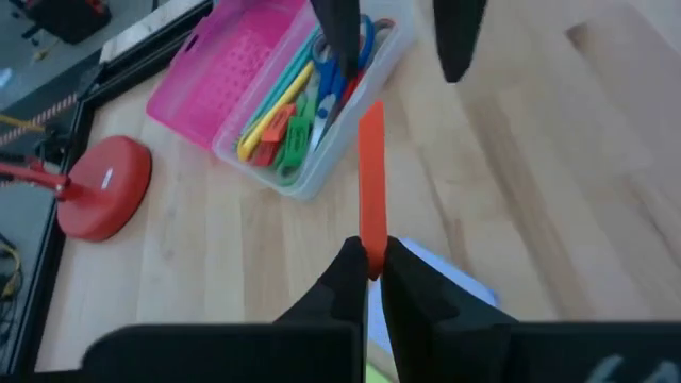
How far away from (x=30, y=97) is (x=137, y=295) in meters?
3.967

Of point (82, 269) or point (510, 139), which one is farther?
point (82, 269)

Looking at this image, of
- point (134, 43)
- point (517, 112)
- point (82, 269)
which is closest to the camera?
point (517, 112)

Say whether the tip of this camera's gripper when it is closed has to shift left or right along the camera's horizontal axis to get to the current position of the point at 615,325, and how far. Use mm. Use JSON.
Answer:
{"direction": "right", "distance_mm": 18}

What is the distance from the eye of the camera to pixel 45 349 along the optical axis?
0.401m

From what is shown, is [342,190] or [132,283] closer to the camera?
[342,190]

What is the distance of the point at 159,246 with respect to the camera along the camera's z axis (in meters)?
0.385

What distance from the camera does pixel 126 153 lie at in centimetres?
43.6

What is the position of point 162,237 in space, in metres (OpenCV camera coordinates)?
(-0.204, 0.049, 0.388)

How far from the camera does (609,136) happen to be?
23.5 centimetres

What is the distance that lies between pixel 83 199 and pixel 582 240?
1.732 feet

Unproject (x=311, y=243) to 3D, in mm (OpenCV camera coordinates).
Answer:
(-28, 43, 303)

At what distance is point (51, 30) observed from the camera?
2.997 m

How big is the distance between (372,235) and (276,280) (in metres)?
0.226

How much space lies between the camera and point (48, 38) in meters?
3.486

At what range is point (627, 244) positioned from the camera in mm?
208

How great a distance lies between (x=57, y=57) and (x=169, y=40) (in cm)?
374.0

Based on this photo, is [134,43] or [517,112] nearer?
[517,112]

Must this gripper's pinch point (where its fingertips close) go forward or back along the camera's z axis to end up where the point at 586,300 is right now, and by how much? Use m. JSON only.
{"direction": "forward", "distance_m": 0.096}

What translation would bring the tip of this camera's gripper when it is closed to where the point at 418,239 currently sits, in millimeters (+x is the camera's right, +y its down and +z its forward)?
(48, 16, 154)

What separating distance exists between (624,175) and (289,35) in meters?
0.323

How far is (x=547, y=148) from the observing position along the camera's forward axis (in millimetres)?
249

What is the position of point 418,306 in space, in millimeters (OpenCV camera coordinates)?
(14, 21, 65)

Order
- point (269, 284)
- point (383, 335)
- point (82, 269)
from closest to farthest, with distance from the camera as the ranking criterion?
point (383, 335) < point (269, 284) < point (82, 269)

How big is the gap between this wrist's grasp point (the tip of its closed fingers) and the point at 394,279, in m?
0.027

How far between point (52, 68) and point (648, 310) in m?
4.318

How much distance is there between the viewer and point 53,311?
0.422 m
